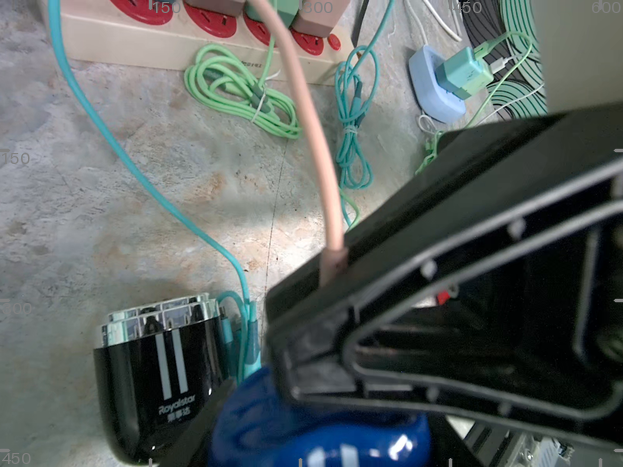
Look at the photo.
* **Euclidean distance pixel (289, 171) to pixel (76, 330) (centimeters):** 17
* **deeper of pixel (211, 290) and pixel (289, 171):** pixel (289, 171)
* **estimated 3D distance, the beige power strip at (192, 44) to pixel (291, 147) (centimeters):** 10
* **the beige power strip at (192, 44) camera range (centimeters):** 18
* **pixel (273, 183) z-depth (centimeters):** 22
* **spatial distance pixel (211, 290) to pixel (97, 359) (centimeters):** 6
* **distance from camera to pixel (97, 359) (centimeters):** 12
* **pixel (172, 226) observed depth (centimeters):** 17
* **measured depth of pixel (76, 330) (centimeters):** 13
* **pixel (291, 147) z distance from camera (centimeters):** 24
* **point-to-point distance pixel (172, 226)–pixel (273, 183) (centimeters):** 8
